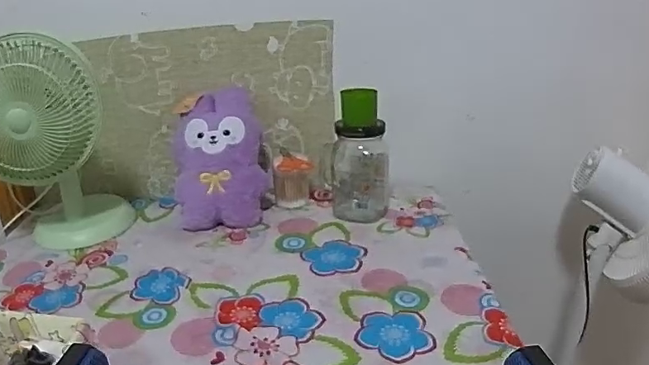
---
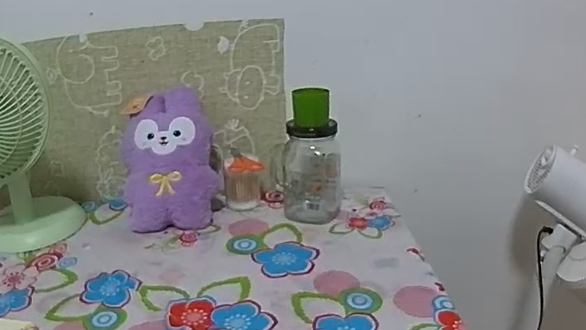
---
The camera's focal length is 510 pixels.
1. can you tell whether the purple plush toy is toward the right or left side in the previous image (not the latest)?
left
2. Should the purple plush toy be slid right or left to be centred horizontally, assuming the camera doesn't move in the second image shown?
right
